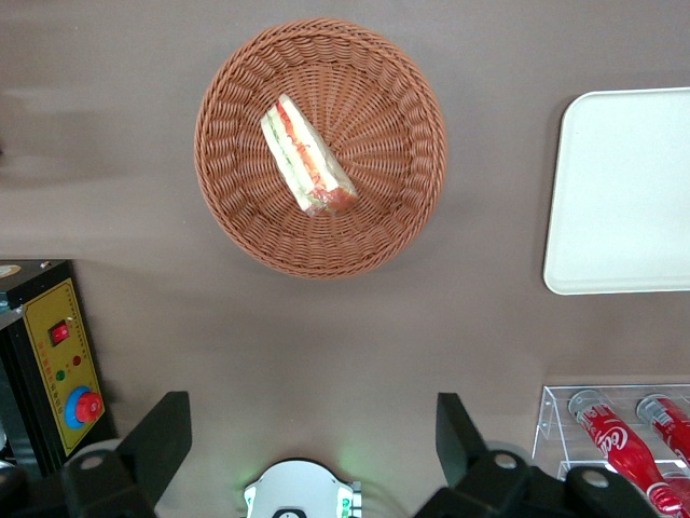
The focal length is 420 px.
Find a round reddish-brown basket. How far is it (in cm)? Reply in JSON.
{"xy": [226, 195], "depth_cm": 51.9}
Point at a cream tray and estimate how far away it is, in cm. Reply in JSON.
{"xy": [625, 195], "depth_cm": 54.5}
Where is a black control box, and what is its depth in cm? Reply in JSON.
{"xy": [54, 356], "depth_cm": 55.2}
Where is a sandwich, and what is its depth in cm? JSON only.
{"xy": [306, 157], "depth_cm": 44.1}
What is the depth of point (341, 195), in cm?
45.7
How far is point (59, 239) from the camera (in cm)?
58.3
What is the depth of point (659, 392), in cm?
64.7
